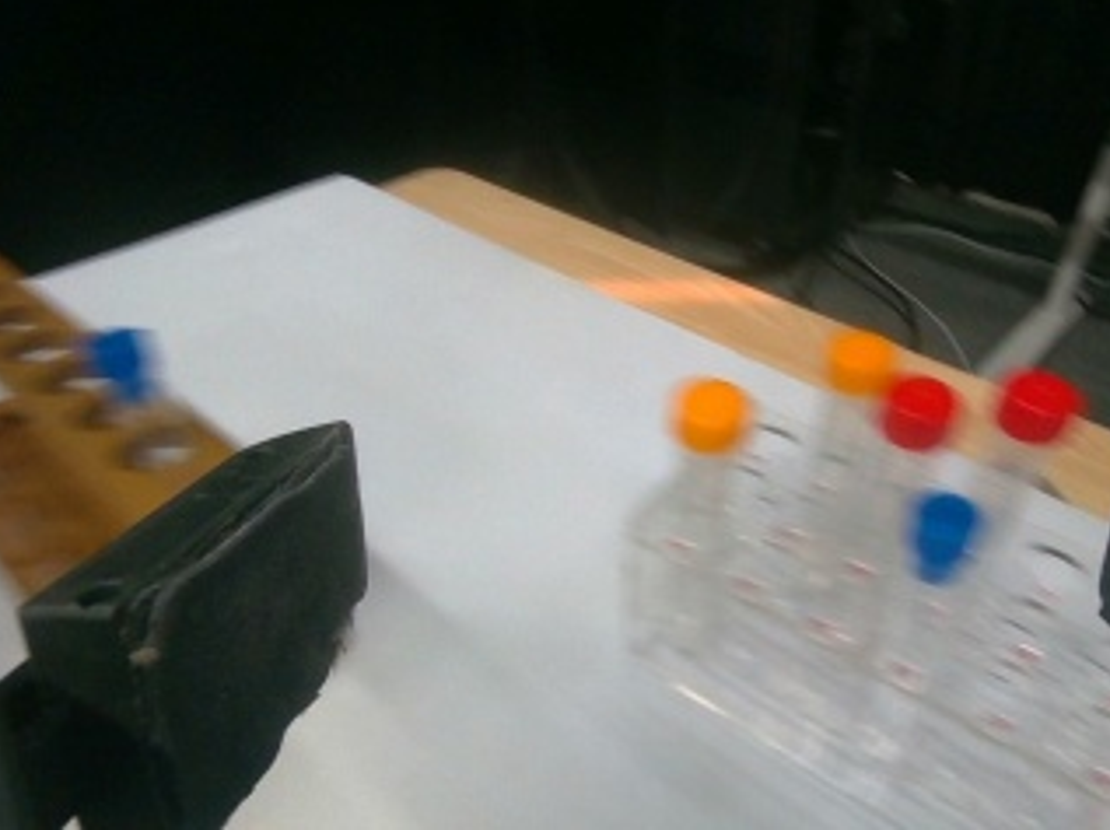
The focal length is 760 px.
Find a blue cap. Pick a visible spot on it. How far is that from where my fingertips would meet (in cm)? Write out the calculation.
Where the fingertips would meet: at (713, 453), depth ≈ 11.2 cm
Blue cap: at (947, 516), depth ≈ 18.0 cm
Ahead = object depth - fingertip depth = 18.0 - 11.2 = 6.8 cm
Right of the fingertips ≈ 6.1 cm
Down from the fingertips ≈ 1.9 cm
Straight-line distance = √(ahead² + right² + down²) = √(6.8² + 6.1² + 1.9²) = 9.3 cm
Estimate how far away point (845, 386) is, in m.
0.225
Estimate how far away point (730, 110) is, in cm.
150.8
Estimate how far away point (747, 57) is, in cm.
143.5
